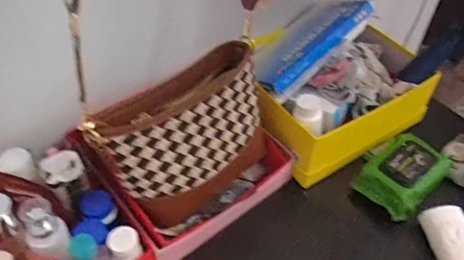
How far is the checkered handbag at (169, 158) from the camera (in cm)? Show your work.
Edges: (86, 140), (252, 50)
Physical size ≈ 25.3 cm
Apparent size = √((252 − 86)² + (140 − 50)²) = 189 px
Focal length ≈ 430 px
Depth = focal length × physical size ÷ apparent size = 430 × 25.3 ÷ 189 = 57.6 cm
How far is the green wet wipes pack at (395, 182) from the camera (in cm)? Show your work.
Edges: (427, 143), (377, 204)
Physical size ≈ 13.1 cm
Apparent size = √((427 − 377)² + (204 − 143)²) = 79 px
Depth = focal length × physical size ÷ apparent size = 430 × 13.1 ÷ 79 = 71.3 cm
